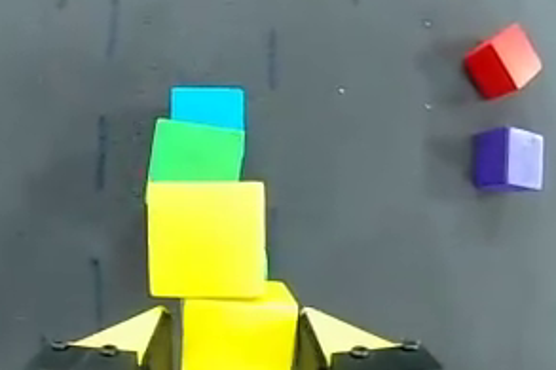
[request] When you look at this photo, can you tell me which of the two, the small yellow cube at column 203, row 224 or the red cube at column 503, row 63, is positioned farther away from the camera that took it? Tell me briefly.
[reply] Looks like the red cube.
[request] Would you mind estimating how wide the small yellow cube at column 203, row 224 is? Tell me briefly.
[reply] 30 mm, roughly.
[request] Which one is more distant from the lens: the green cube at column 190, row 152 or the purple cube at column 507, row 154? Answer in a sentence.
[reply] My answer is the purple cube.
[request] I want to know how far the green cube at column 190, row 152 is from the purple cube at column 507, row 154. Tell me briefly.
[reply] Around 157 mm, point to point.
